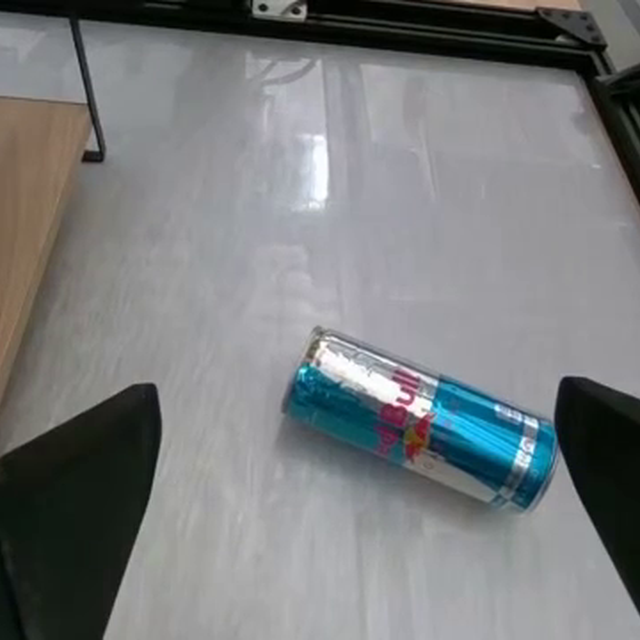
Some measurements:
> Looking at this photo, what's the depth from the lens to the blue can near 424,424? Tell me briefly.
Close to 0.288 meters.
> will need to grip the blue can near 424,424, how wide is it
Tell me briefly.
I'd estimate 0.050 meters.
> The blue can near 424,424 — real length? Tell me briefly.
Maybe 0.134 meters.
